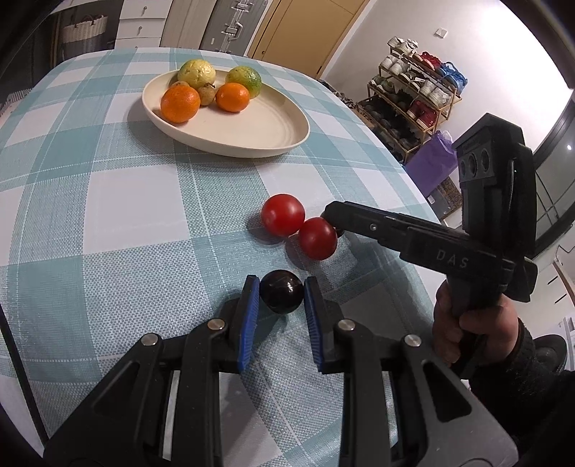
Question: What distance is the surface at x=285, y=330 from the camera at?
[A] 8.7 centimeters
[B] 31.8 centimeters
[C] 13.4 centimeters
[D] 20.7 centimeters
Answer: [C]

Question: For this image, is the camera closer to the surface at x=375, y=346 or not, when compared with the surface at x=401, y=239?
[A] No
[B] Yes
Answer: [B]

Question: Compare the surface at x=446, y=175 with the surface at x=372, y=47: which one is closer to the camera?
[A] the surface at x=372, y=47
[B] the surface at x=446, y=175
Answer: [B]

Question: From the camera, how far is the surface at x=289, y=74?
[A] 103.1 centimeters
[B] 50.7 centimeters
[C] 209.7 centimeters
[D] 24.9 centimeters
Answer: [B]

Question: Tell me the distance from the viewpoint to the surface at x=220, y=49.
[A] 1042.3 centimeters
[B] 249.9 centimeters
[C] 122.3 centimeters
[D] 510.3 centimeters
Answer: [C]

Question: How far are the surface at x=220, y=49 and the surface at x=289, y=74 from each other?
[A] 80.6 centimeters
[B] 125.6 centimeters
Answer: [B]

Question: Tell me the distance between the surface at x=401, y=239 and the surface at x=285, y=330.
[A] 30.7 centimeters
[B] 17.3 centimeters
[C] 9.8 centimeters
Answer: [C]

